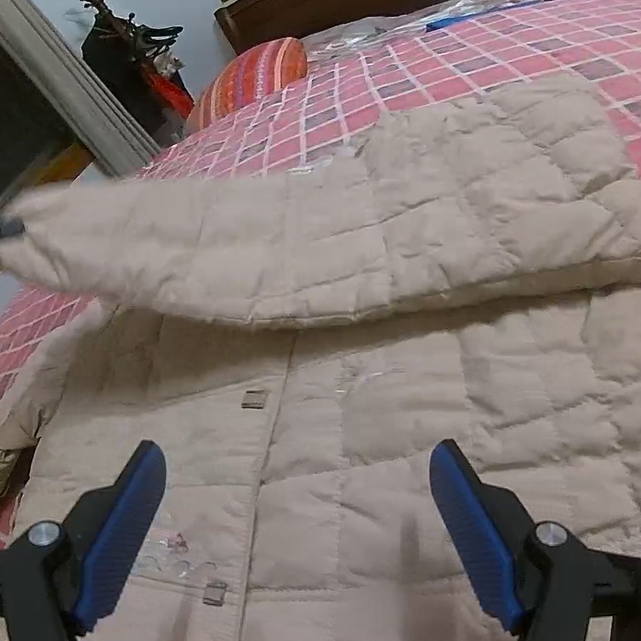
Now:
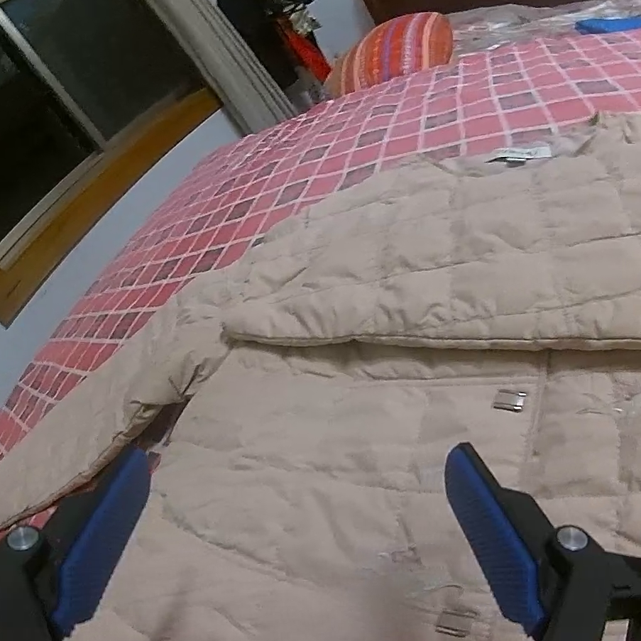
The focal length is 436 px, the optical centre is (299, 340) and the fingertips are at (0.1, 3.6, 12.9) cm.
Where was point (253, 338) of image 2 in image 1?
[76, 379]
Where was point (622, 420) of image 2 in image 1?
[343, 400]
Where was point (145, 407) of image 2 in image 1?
[6, 453]
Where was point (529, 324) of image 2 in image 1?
[249, 311]
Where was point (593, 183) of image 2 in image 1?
[352, 187]
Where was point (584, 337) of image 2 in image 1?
[295, 316]
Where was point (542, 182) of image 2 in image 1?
[291, 190]
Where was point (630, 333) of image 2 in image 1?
[338, 310]
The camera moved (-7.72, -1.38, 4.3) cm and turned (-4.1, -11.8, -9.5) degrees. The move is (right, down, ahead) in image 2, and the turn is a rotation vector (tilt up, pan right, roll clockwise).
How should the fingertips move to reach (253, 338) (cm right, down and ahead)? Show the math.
Match in image 1: (76, 379)
Lens distortion: too large to triangulate
Depth by eye: about 29.3 cm
Right of the camera = (x - centre x) * depth / focal length = (253 - 299) * 29.3 / 436 = -3.1 cm
Down from the camera = (y - centre y) * depth / focal length = (338 - 340) * 29.3 / 436 = -0.1 cm
Offset = (right, down, depth) - fingertips = (-3.1, -0.1, 29.3) - (0.1, 3.6, 12.9) = (-3.2, -3.7, 16.4) cm
Between the fingers? no
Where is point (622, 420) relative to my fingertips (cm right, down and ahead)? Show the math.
Match in image 1: (343, 400)
Lens distortion: too large to triangulate
Depth by eye: about 14.1 cm
Right of the camera: about 13.3 cm
Down from the camera: about 3.3 cm
Offset = (right, down, depth) - fingertips = (13.3, 3.3, 14.1) - (0.1, 3.6, 12.9) = (13.2, -0.3, 1.2) cm
Between the fingers? no
